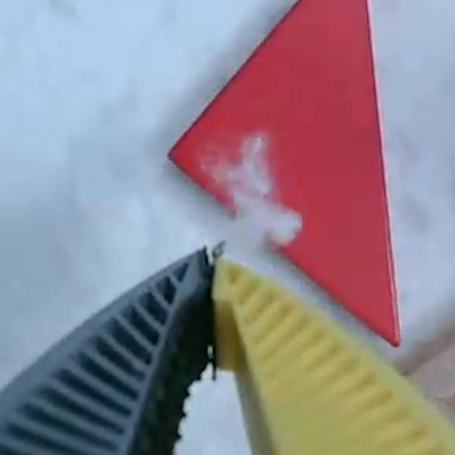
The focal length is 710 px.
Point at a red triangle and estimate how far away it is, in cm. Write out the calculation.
Pixel: (309, 151)
Edge pixels: (172, 161), (381, 140)
Size in pixels = sqrt((381 - 172)^2 + (161 - 140)^2) = 210 px
True size ≈ 4.9 cm
Depth = focal length * true size / size in pixels = 710 * 4.9 / 210 = 16.6 cm
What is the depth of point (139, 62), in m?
0.17
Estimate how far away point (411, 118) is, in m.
0.17
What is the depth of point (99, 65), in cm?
17.2
